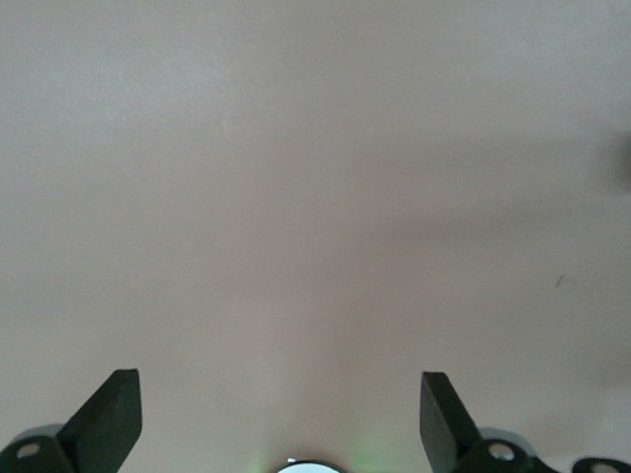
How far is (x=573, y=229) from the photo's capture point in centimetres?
62.5

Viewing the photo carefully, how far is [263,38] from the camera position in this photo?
56.1cm

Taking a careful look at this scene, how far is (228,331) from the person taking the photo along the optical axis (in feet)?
2.16

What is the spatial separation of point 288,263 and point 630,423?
550mm

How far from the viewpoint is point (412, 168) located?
604mm

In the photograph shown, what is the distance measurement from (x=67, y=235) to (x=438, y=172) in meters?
0.49

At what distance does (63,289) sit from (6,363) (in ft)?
0.48

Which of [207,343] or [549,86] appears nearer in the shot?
[549,86]

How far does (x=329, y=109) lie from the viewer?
58.4 cm

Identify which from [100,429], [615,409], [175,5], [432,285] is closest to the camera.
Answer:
[100,429]

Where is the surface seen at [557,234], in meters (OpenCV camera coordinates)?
(0.318, -0.003, 0.626)

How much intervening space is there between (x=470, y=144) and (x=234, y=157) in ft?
0.98

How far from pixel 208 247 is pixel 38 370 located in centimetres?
31.0

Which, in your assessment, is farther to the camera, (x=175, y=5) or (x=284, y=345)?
(x=284, y=345)

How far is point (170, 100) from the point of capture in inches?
22.79

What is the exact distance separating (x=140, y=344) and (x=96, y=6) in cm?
43.9

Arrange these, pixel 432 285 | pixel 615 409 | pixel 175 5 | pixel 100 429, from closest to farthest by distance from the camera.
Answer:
1. pixel 100 429
2. pixel 175 5
3. pixel 432 285
4. pixel 615 409

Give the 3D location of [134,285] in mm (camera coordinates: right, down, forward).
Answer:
(-244, 66, 641)

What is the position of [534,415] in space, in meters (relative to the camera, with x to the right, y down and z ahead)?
(0.316, 0.259, 0.696)

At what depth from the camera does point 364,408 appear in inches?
27.22

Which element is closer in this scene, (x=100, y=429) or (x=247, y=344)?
(x=100, y=429)

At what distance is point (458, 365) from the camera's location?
0.68m

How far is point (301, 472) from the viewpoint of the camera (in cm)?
71.5
